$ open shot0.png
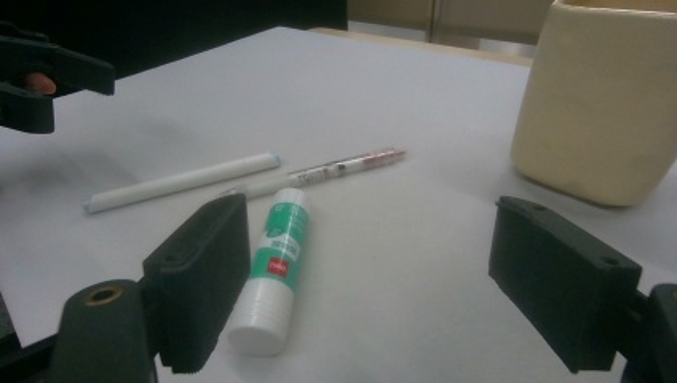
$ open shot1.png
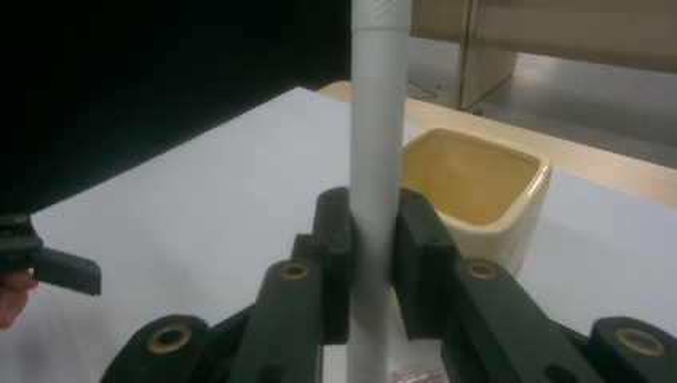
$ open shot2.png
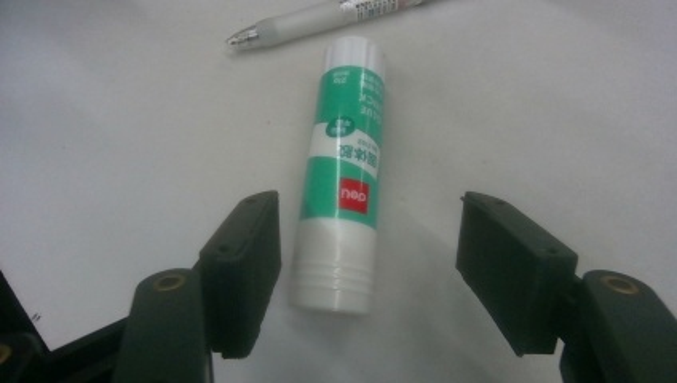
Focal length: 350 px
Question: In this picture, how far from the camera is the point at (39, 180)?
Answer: Approximately 14.4 centimetres.

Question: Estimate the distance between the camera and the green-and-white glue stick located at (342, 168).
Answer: I'd estimate 10.6 centimetres.

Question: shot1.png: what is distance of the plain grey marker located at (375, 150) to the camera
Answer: I'd estimate 8.6 centimetres.

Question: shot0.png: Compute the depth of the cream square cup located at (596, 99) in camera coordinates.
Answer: I'd estimate 19.2 centimetres.

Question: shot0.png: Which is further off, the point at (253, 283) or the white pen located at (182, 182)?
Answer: The white pen located at (182, 182) is farther.

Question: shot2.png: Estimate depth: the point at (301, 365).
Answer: I'd estimate 11.1 centimetres.

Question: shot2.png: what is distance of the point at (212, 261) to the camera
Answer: Somewhere near 6.5 centimetres.

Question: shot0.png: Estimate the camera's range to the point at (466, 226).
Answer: 21.6 centimetres from the camera.

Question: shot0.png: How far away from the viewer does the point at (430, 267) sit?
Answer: Close to 19.4 centimetres.

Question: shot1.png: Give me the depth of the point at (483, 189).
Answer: Close to 23.0 centimetres.

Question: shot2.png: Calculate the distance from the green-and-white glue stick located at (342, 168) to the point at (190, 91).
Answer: Best guess: 9.1 centimetres.

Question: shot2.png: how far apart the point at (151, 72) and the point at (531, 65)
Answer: Approximately 16.9 centimetres.

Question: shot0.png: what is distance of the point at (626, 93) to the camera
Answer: It's about 18.1 centimetres away.

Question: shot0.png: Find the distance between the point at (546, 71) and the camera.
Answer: 20.4 centimetres, roughly.

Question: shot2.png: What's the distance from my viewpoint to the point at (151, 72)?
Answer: The depth is 16.0 centimetres.

